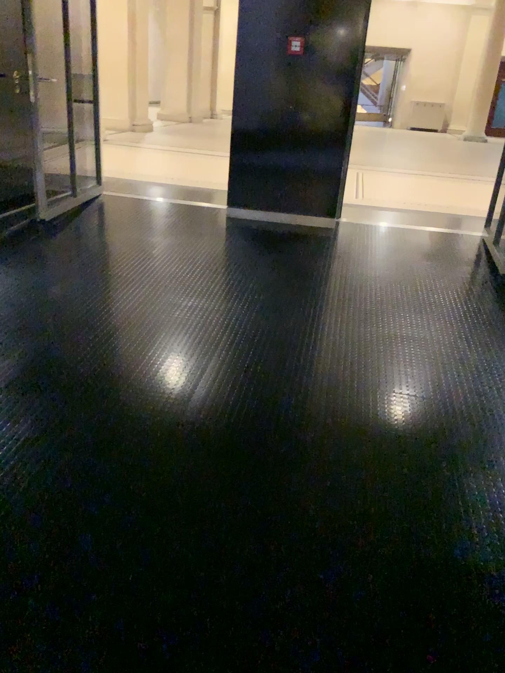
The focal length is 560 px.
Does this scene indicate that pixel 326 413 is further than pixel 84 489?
Yes

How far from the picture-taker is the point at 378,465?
87.2 inches

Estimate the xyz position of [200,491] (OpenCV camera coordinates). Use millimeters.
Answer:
(-187, 588, 2023)

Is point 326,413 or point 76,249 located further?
point 76,249

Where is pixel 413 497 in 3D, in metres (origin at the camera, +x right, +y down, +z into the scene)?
(0.60, 0.62, 2.07)

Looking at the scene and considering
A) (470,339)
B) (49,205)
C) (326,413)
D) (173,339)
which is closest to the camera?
(326,413)

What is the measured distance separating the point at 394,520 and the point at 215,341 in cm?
144

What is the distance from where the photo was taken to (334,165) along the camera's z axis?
4.86 metres

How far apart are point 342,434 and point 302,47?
3558 millimetres

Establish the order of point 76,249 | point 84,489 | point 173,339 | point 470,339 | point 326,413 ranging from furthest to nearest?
point 76,249 → point 470,339 → point 173,339 → point 326,413 → point 84,489

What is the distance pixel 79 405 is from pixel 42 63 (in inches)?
115

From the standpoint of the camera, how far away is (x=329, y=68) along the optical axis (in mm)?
4617

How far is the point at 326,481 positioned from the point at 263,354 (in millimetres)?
971

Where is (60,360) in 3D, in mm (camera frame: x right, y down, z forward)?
(-939, 153, 2750)

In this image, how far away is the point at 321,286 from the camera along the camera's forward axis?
3836 mm

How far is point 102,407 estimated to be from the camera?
245 cm

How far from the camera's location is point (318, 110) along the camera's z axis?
4746 mm

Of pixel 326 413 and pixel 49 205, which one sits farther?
pixel 49 205

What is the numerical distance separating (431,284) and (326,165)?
4.93ft

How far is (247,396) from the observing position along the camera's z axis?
2.62 m

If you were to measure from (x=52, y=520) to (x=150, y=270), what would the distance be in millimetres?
2292

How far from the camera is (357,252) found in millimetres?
4527

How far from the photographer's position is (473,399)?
2.68m
